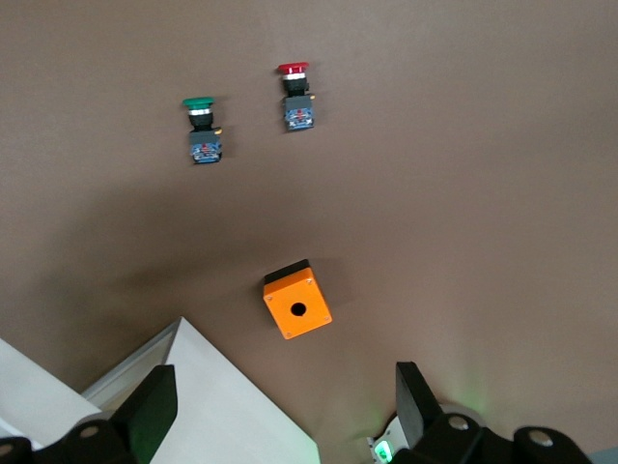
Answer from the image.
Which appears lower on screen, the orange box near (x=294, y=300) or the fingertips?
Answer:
the fingertips
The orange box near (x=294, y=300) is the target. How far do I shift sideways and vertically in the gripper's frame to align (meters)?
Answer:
left 0.008, down 0.071
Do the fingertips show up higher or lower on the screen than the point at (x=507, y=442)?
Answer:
higher
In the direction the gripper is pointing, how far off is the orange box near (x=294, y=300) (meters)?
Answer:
0.341
